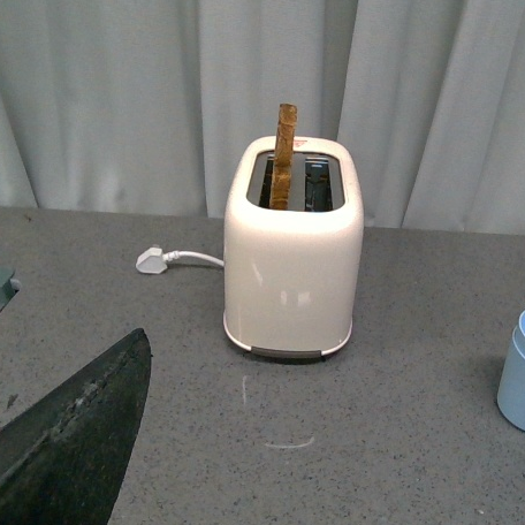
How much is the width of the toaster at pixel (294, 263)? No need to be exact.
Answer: 12 cm
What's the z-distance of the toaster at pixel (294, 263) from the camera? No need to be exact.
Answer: 40 cm
